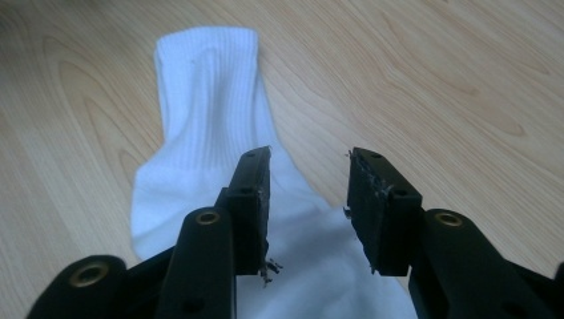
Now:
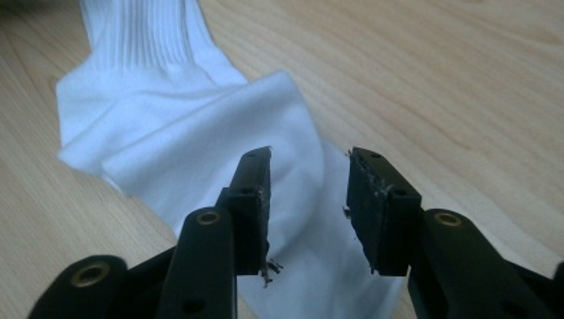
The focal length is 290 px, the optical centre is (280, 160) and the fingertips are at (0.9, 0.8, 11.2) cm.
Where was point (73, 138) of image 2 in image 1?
[147, 231]
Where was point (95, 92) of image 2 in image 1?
[175, 189]
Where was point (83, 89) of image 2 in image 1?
[164, 184]
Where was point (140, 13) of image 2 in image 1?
[219, 107]
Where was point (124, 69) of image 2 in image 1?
[205, 172]
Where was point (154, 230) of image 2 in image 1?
out of view
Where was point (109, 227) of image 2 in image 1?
out of view
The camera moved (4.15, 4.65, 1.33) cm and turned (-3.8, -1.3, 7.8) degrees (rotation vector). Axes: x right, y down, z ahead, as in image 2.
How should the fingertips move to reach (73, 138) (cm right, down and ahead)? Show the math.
Match in image 1: (147, 231)
Lens distortion: small
Without the rotation = (147, 231) rotated by (3.8, 1.3, -7.8) degrees = (166, 227)
Parallax in x = 166 - 73 = 93 px
Pixels from centre = 166 - 280 = -114 px
Depth = (focal length × move right - pixels from centre × move ahead) / parallax = (290 × 4.15 - (-114) × 1.33) / 93 = (1203.5 - (-151.62)) / 93 = 1355.12 / 93 = 14.6 cm
Right of the camera ≈ -10.6 cm
Down from the camera ≈ -1.1 cm
From the fingertips = (right, down, depth) - fingertips = (-10.6, -1.1, 14.6) - (0.9, 0.8, 11.2) = (-11.5, -1.9, 3.4) cm
Between the fingers? no
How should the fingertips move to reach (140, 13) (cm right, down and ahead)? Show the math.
Match in image 1: (219, 107)
Lens distortion: small
Without the rotation = (219, 107) rotated by (3.8, 1.3, -7.8) degrees = (217, 96)
Parallax in y = 96 - 13 = 83 px
Pixels from centre = 96 - 160 = -64 px
Depth = (focal length × move down - pixels from centre × move ahead) / parallax = (290 × 4.65 - (-64) × 1.33) / 83 = (1348.5 - (-85.12)) / 83 = 1433.62 / 83 = 17.3 cm
Right of the camera ≈ -8.5 cm
Down from the camera ≈ -8.8 cm
From the fingertips = (right, down, depth) - fingertips = (-8.5, -8.8, 17.3) - (0.9, 0.8, 11.2) = (-9.4, -9.6, 6.1) cm
Between the fingers? no
